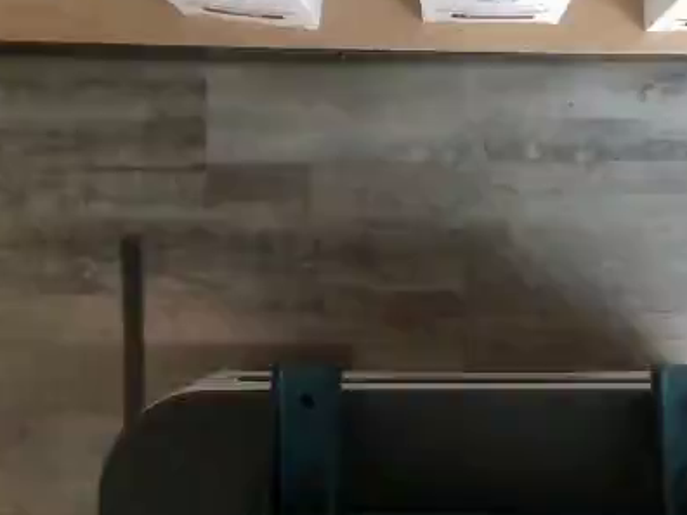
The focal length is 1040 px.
<question>How far away does the spot at [229, 94] sit from the point where this was shot?
a) 101 cm
b) 48 cm</question>
<answer>a</answer>
<question>Give me the range from the camera to the spot at [332, 210].
a) 100 cm
b) 205 cm</question>
<answer>a</answer>
<question>Estimate the camera's range to the spot at [13, 99].
a) 45 cm
b) 103 cm
c) 30 cm
d) 68 cm</question>
<answer>b</answer>
<question>What's the camera depth reading for the spot at [183, 182]?
a) 102 cm
b) 211 cm</question>
<answer>a</answer>
